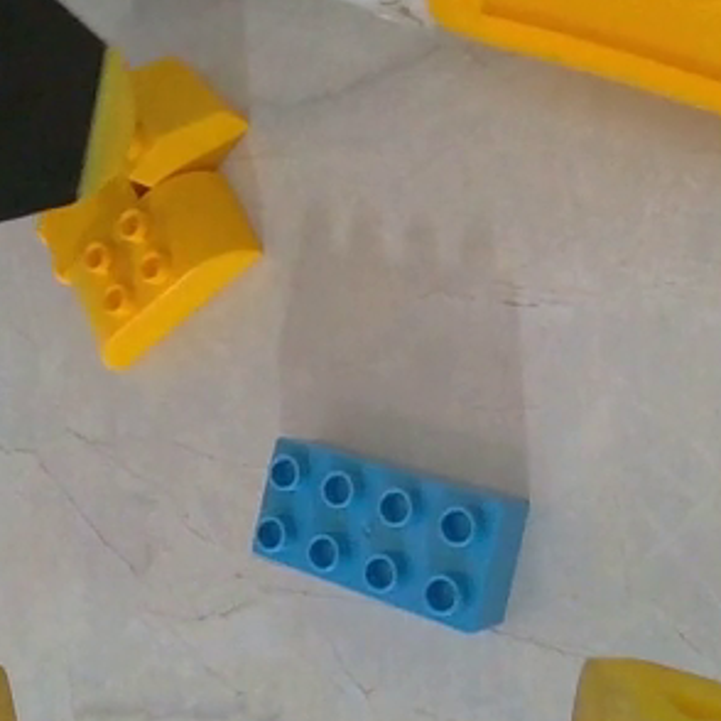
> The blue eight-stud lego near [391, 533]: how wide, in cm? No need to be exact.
3 centimeters.
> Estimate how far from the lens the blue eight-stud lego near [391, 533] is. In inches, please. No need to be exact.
9 inches.
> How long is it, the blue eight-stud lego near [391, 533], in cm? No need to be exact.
7 centimeters.
